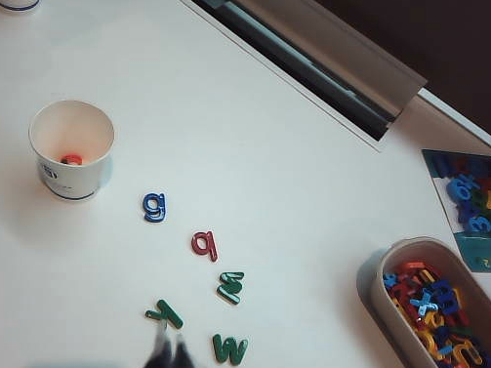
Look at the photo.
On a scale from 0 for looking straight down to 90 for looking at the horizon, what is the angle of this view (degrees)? 37°.
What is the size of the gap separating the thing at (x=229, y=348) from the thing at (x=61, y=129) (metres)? 0.171 m.
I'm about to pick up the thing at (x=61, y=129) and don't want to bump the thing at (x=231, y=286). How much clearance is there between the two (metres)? 0.141 m.
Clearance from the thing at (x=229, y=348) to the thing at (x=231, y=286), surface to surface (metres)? 0.033 m.
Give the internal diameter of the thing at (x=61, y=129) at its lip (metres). 0.067 m.
